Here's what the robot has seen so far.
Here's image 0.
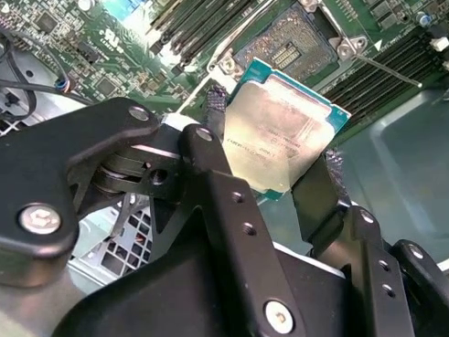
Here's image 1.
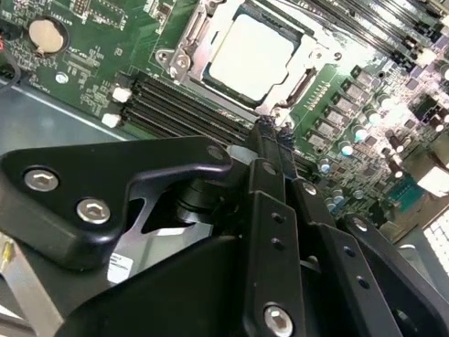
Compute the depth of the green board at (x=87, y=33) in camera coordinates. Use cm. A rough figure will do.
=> ~22 centimeters
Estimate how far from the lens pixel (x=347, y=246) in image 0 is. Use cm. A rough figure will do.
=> ~11 centimeters
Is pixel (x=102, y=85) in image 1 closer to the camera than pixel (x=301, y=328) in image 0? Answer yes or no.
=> no
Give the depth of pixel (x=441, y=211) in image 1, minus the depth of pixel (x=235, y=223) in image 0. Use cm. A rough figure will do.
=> 16 centimeters
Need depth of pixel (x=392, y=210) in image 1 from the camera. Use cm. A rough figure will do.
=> ~28 centimeters
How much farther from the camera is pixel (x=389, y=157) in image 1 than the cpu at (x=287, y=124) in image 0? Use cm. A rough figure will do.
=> 12 centimeters
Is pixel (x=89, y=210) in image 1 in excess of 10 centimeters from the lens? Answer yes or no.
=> no
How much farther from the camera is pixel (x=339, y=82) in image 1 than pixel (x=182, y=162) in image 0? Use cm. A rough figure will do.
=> 13 centimeters
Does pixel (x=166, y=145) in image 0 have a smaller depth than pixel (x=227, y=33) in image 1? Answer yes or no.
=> yes
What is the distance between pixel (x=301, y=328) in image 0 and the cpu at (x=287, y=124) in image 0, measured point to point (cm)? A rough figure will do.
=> ~9 centimeters
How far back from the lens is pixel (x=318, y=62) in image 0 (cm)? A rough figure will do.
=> ~26 centimeters
